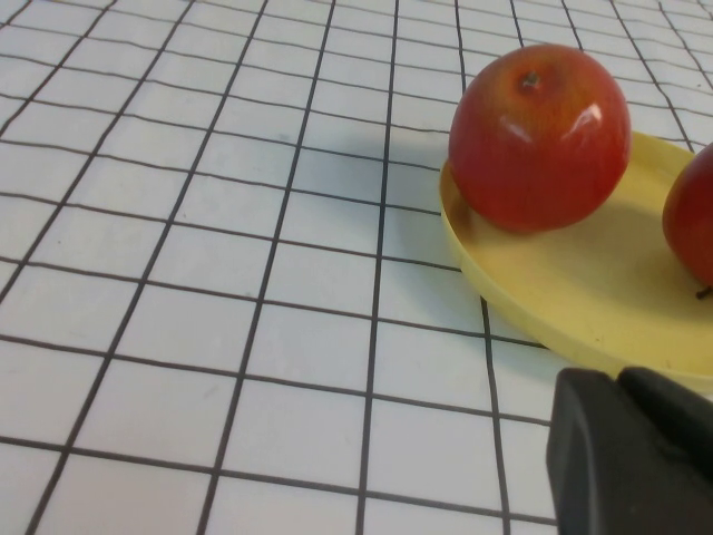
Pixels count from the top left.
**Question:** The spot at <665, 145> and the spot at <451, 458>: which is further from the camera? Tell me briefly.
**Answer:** The spot at <665, 145> is the more distant one.

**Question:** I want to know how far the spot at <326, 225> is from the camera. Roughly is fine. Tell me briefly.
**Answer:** That's 322 millimetres.

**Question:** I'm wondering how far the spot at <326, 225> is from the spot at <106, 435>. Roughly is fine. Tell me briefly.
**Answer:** 141 millimetres or so.

